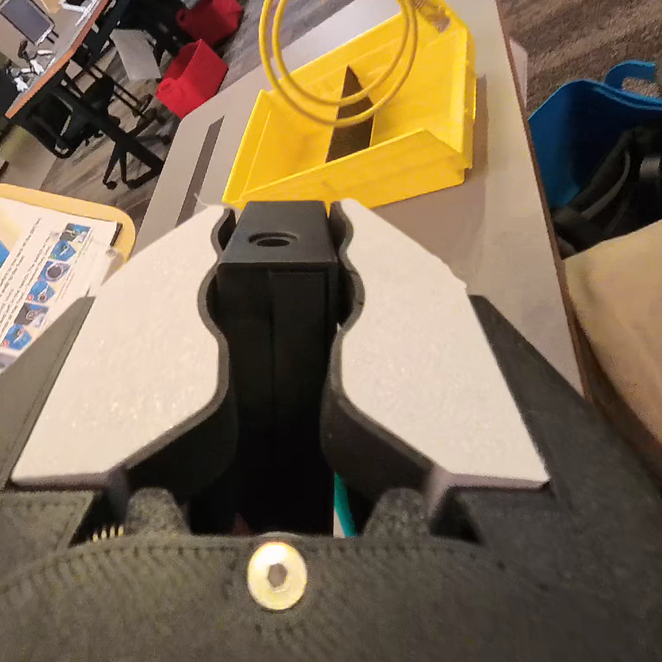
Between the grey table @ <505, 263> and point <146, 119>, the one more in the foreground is the grey table @ <505, 263>.
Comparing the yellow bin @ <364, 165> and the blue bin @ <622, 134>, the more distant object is the blue bin.
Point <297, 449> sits 10.6 centimetres from the camera.
